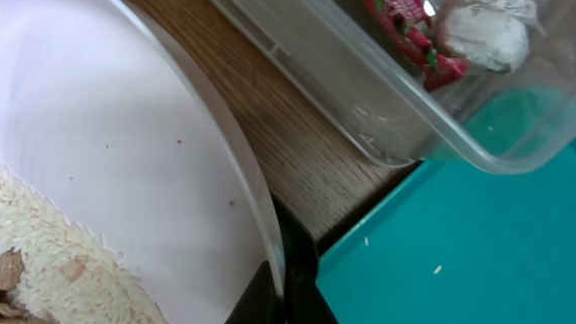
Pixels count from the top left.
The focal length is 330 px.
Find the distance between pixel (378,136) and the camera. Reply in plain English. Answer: About 22.0 cm.
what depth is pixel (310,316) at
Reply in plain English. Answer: 6.3 cm, roughly.
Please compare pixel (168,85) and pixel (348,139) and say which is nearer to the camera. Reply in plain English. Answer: The closer one is pixel (168,85).
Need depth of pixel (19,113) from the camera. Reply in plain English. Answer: It's roughly 13.0 cm from the lens.
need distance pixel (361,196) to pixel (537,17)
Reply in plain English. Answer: About 16.7 cm.
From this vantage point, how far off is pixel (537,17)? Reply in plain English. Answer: It's about 22.0 cm away.
